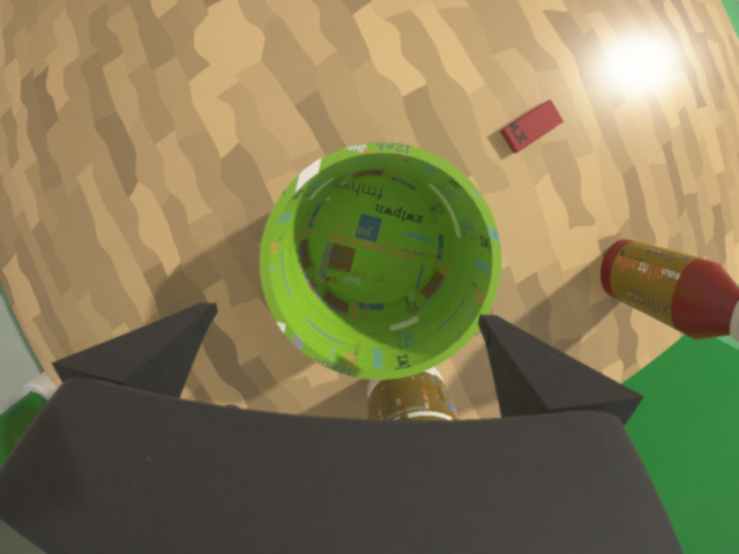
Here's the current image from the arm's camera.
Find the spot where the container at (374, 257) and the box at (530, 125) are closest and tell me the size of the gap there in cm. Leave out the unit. 7.1
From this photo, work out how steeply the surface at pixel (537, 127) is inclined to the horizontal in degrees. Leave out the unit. 0
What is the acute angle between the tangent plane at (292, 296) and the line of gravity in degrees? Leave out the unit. 2
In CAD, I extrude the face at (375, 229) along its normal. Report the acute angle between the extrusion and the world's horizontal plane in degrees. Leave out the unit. 90
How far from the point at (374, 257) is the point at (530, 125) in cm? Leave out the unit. 15.0
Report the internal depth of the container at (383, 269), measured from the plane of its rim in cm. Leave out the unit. 8.7
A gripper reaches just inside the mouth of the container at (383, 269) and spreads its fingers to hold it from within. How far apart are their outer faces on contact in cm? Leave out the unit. 10.2
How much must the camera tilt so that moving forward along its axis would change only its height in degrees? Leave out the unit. 14
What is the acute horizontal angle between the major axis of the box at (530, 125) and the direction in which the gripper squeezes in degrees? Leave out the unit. 37
